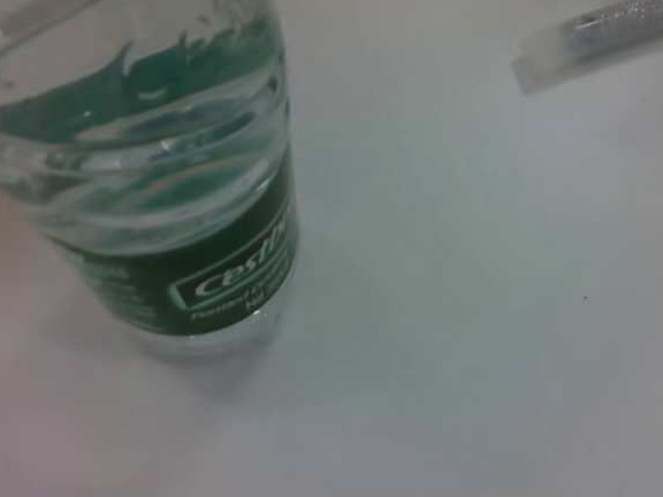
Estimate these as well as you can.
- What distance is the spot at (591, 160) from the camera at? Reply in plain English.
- Roughly 236 mm.
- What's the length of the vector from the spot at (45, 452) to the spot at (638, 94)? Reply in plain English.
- My estimate is 222 mm.
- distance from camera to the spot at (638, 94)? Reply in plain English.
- I'd estimate 247 mm.
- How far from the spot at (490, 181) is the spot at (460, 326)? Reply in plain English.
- Estimated: 52 mm.
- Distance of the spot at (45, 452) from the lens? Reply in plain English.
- 196 mm.
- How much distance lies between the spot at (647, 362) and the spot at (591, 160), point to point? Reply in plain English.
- Around 69 mm.
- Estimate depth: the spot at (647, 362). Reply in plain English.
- About 208 mm.
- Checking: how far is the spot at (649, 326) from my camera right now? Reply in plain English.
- It's about 212 mm away.
